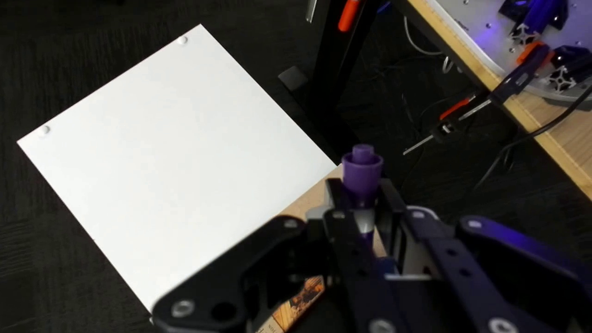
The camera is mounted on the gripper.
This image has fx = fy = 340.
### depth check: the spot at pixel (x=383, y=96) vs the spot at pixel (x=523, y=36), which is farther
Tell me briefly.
That would be the spot at pixel (x=383, y=96).

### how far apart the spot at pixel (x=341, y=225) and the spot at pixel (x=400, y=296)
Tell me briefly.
It comes to 4 cm.

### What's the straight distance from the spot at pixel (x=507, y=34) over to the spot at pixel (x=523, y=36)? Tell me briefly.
Best guess: 2 cm.

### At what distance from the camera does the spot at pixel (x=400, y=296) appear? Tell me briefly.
9 cm or so.

